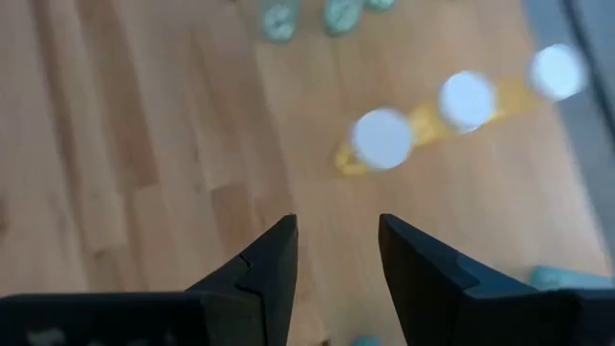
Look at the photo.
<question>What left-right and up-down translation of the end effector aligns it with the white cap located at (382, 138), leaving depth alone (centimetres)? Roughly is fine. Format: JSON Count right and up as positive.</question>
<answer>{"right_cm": 2, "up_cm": 2}</answer>
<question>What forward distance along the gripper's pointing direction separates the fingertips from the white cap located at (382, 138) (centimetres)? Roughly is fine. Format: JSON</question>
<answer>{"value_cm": 3}</answer>
